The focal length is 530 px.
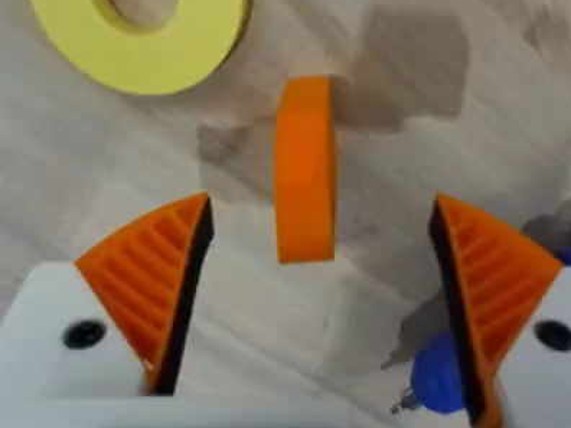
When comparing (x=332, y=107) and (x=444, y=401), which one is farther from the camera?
(x=444, y=401)

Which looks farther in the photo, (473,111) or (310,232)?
(473,111)

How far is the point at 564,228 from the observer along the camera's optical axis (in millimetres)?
271

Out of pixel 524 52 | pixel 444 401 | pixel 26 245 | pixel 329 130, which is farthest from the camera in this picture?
pixel 26 245

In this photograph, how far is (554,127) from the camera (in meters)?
0.246

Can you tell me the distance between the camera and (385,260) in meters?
0.290

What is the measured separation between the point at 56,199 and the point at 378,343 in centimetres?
20.1

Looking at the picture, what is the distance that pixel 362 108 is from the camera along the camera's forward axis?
0.820 feet

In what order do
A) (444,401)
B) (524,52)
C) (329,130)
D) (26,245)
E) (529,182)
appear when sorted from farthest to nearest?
(26,245)
(444,401)
(529,182)
(524,52)
(329,130)

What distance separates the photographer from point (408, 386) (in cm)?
33.3

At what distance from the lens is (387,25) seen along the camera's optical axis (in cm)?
23.1

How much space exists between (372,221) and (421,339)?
0.087 meters

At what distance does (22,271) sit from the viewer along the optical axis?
316 millimetres

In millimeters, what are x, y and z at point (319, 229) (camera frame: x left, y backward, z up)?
(-12, -183, -5)

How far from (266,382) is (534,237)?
0.185m

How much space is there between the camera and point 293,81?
0.238m

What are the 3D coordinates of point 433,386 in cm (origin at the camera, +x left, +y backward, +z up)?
(-7.9, -28.1, -9.2)

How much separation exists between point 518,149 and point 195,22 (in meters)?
0.162

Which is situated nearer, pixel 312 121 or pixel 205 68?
pixel 312 121

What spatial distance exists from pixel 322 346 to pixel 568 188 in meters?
0.165

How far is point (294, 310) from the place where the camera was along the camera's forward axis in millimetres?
312

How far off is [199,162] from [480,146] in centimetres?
14.0

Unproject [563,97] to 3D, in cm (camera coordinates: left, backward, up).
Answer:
(-12.9, -23.9, 5.4)
